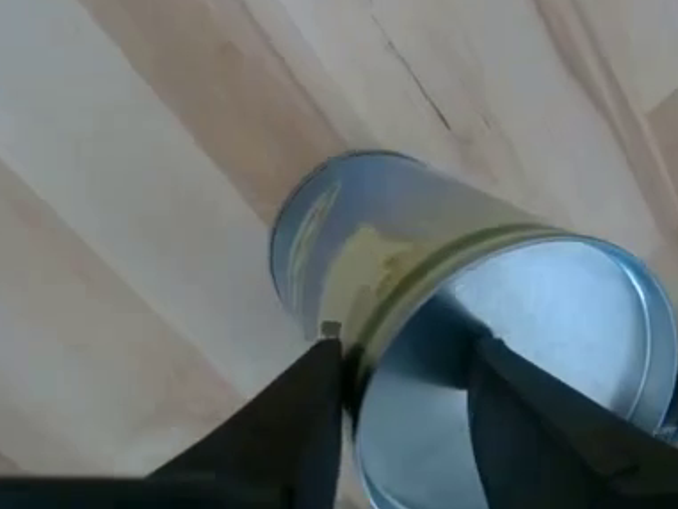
What's the range from the camera to the spot at (417,100)? Tell me briefly.
It's about 7.1in away.
Is it the spot at (113,276) or the spot at (308,447) that's farther from the camera? Tell me briefly.
The more distant is the spot at (113,276).
distance from camera to the spot at (385,193)? Tell me briefly.
Roughly 5.3in.
does the camera sit more than 20in from the spot at (456,157)
Write 1 for yes and 0 for no.
0
does the camera sit more than 3in from the spot at (283,219)
Write 1 for yes and 0 for no.
1
Give me the range from the camera to the spot at (77,374). Tell me briefly.
About 7.1in.
